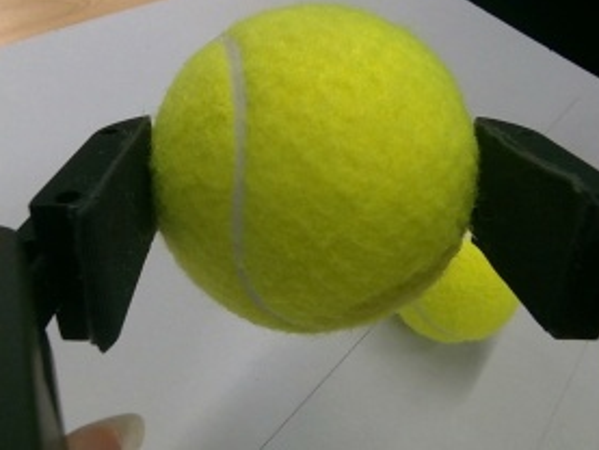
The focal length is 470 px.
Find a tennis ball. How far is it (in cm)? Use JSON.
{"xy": [314, 159], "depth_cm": 8.0}
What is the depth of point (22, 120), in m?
0.28
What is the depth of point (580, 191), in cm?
7.8
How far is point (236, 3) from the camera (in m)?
0.42
